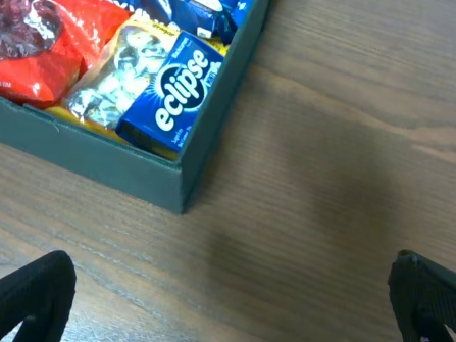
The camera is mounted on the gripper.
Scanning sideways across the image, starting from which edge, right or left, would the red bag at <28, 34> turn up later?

right

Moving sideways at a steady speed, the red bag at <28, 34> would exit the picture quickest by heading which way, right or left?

left

